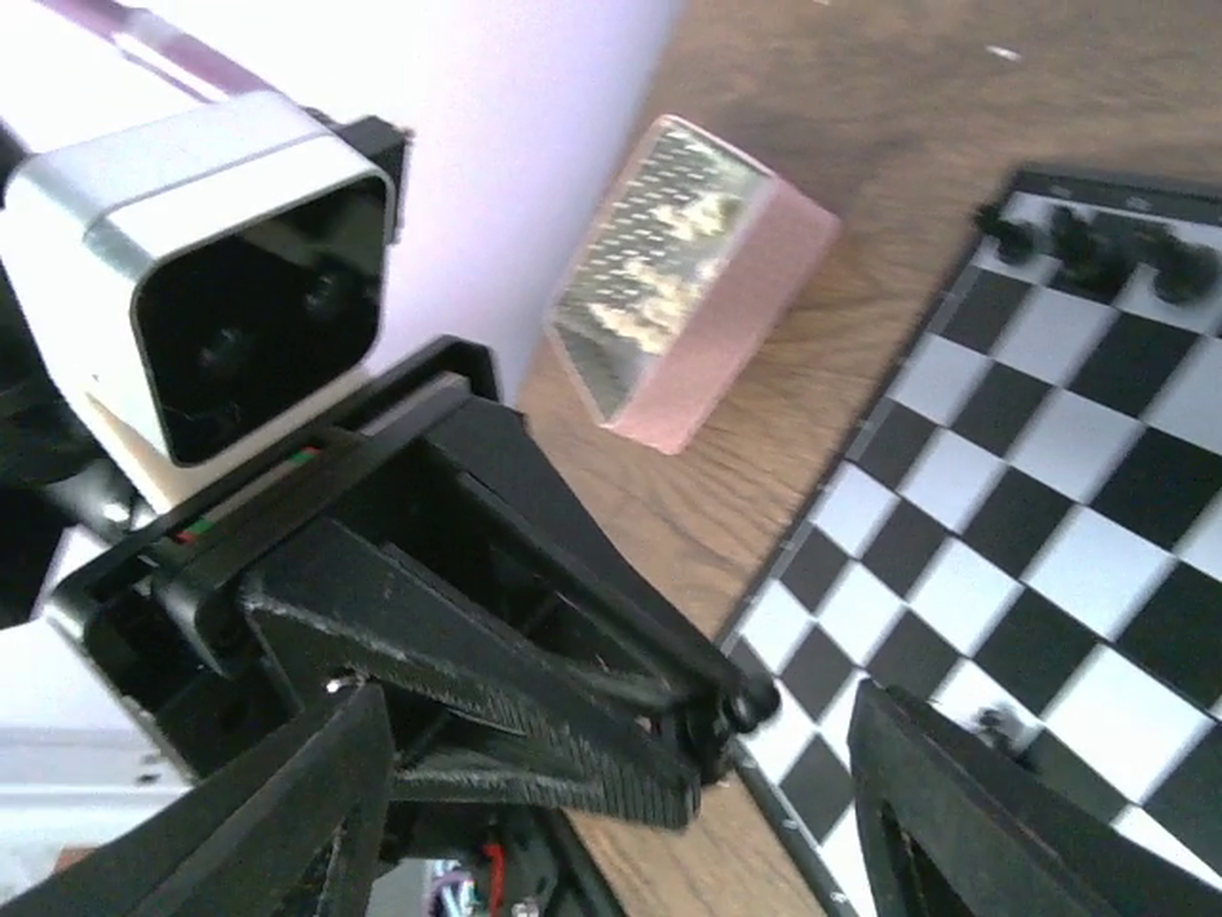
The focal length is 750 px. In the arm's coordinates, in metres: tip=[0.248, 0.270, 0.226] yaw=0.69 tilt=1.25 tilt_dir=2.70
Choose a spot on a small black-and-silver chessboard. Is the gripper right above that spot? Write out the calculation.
Small black-and-silver chessboard: pixel (1007, 539)
Where the gripper would land: (1214, 848)
Error right in the picture: about -0.024 m
Error up in the picture: about 0.099 m
Picture right, in the arm's axes = (cos(yaw), sin(yaw)) = (cos(0.69), sin(0.69)) = (0.771, 0.637)
Picture up, in the arm's axes = (-sin(yaw), cos(yaw)) = (-0.637, 0.771)
Move = error right * picture right + error up * picture up = -0.024 * (0.771, 0.637) + 0.099 * (-0.637, 0.771) = (-0.082, 0.061) m
Goal = tip + move = (0.248, 0.270) + (-0.082, 0.061) = (0.166, 0.331) m
Length of the move = sqrt((-0.082)^2 + 0.061^2) = 0.102 m
Lined up (within 0.02 m)? 0.102 >= 0.02, so no
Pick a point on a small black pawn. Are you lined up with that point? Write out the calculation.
Small black pawn: pixel (1186, 268)
Where the gripper would land: (1214, 848)
Error right in the picture: about 0.060 m, ignoring height (the point only appears left of the landing spot because of the viewpoint)
Error up in the picture: about 0.154 m
Picture right, in the arm's axes = (cos(yaw), sin(yaw)) = (cos(0.69), sin(0.69)) = (0.771, 0.637)
Picture up, in the arm's axes = (-sin(yaw), cos(yaw)) = (-0.637, 0.771)
Move = error right * picture right + error up * picture up = 0.060 * (0.771, 0.637) + 0.154 * (-0.637, 0.771) = (-0.052, 0.157) m
Goal = tip + move = (0.248, 0.270) + (-0.052, 0.157) = (0.196, 0.427) m
Length of the move = sqrt((-0.052)^2 + 0.157^2) = 0.165 m
Lined up (within 0.02 m)? 0.165 >= 0.02, so no
